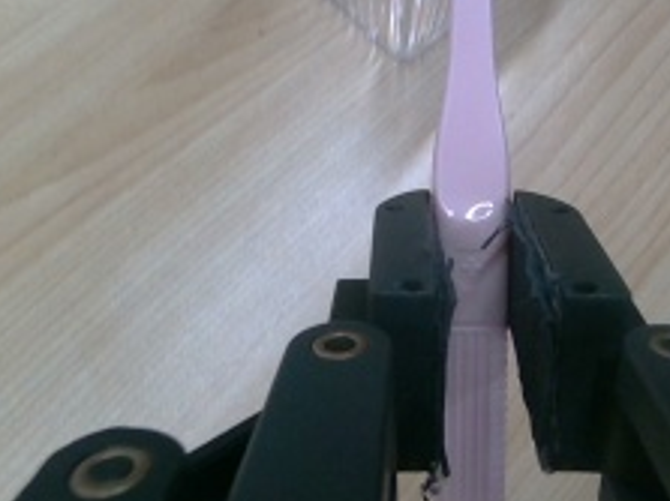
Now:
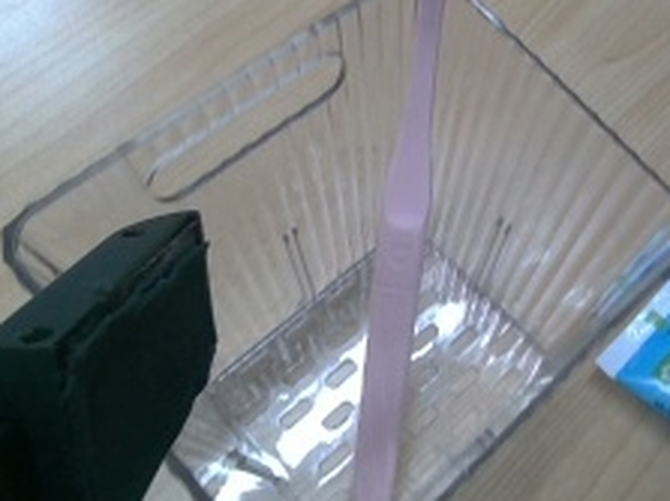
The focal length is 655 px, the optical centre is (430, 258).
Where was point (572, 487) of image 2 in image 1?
[584, 13]
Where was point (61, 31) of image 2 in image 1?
out of view
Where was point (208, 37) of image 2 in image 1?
out of view
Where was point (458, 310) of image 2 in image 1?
out of view
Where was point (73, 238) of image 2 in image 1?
out of view
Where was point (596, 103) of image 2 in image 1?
out of view
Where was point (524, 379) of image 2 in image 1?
out of view
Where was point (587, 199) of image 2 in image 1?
out of view
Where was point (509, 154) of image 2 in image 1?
out of view
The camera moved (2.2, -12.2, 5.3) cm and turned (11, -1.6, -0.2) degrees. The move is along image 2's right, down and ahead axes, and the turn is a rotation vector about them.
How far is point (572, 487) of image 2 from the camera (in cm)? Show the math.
Same point in image 1: (584, 13)
Lens distortion: small
With the camera's turn undone = (584, 13) rotated by (-11, 1.6, 0.2) degrees = (596, 148)
Shift in y = 148 - 487 = -339 px
Pixels from centre = 148 - 258 = -110 px
Depth = (focal length * move down - pixels from centre * move ahead) / shift = (655 * (-12.2) - (-110) * 5.3) / (-339) = (-7991 - (-583)) / (-339) = -7408 / (-339) = 21.9 cm
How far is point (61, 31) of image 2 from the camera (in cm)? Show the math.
Same point in image 1: out of view, so can't triangulate
Depth ≈ 28.5 cm
